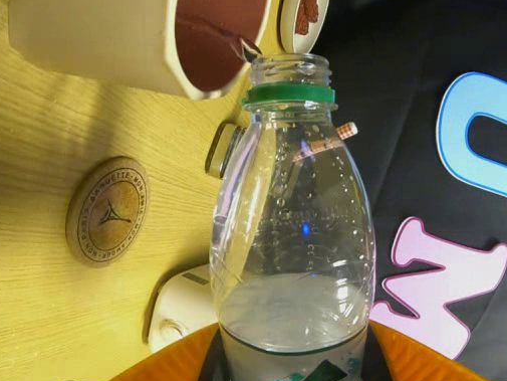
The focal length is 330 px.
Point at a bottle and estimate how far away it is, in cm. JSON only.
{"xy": [292, 238], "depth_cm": 9.7}
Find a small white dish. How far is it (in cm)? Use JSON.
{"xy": [292, 37], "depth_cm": 45.8}
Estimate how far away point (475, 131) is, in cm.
64.9
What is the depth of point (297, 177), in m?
0.10
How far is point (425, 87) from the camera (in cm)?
66.4
